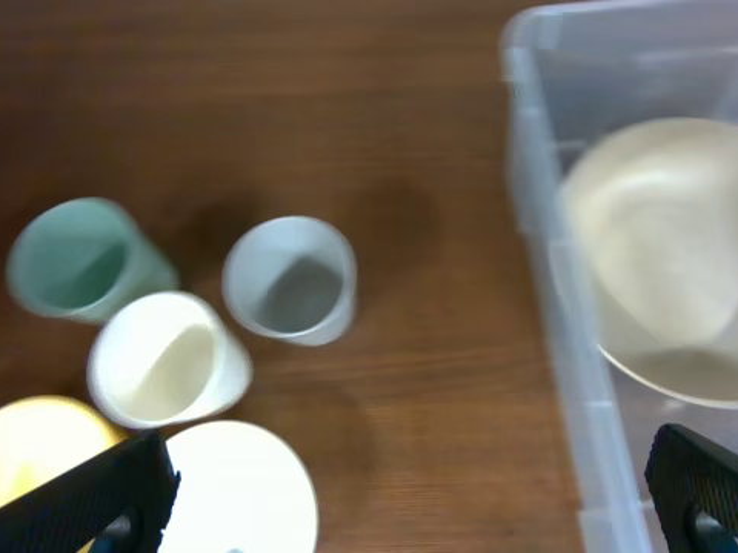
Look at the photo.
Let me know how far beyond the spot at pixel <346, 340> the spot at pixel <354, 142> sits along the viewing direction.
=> 0.059 m.
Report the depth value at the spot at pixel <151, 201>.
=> 0.442 m.
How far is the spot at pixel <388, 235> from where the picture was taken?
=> 0.406 m.
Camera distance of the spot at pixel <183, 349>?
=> 0.376 m.
